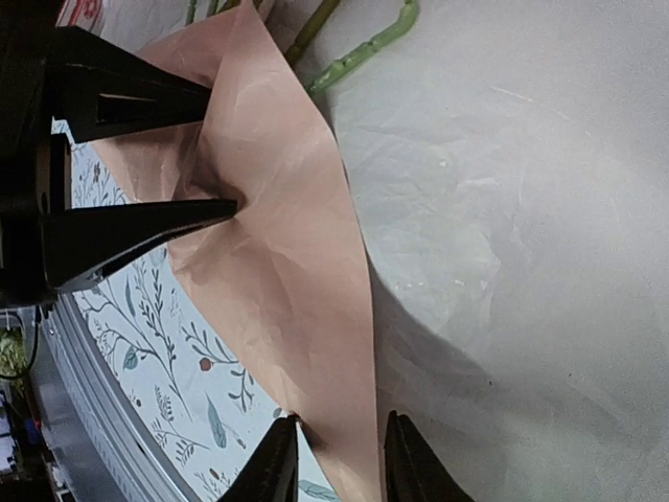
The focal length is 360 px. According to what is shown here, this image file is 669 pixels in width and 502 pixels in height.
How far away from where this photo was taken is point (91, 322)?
0.260 meters

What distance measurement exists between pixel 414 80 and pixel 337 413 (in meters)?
0.113

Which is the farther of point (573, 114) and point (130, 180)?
point (130, 180)

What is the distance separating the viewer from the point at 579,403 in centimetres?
7.9

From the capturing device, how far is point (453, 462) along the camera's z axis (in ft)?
0.325

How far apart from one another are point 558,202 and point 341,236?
0.228 ft

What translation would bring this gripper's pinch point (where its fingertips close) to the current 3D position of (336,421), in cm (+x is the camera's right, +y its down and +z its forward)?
(-0.2, 0.6, 1.7)

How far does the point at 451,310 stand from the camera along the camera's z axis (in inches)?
3.99

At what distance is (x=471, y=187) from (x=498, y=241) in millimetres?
17

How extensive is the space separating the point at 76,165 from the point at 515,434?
40.3 cm

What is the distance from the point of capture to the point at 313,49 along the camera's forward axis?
0.414 feet

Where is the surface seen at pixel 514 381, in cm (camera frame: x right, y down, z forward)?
(5.2, 3.8, 9.0)

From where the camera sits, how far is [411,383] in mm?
108

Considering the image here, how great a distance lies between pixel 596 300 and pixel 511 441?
4.9 cm

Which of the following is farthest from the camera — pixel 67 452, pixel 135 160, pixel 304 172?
pixel 67 452

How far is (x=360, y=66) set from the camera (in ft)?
0.381

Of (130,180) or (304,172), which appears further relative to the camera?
(130,180)

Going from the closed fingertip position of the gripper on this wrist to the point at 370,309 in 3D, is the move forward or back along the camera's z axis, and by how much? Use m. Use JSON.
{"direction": "forward", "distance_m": 0.019}

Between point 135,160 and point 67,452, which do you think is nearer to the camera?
point 135,160

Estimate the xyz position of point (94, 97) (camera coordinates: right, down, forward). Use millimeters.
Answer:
(-96, -60, 110)

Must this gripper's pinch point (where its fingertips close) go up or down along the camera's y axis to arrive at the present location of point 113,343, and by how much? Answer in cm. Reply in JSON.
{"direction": "down", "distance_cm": 2.1}

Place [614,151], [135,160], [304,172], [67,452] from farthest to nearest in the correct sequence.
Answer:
[67,452]
[135,160]
[304,172]
[614,151]

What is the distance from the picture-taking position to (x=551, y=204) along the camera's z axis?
0.085m

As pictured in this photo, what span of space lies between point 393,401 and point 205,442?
12.3 centimetres

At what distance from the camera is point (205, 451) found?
0.559 feet

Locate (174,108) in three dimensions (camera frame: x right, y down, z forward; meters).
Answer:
(-0.071, -0.062, 0.137)

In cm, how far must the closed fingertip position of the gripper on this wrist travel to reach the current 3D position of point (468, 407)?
4.0
